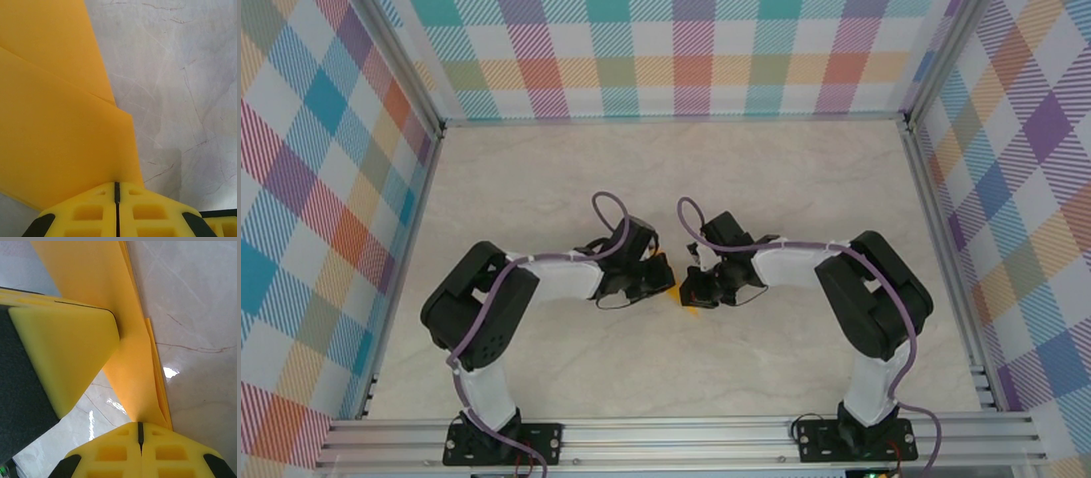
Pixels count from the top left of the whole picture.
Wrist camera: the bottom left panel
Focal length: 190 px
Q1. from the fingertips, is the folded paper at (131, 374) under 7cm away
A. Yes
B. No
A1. A

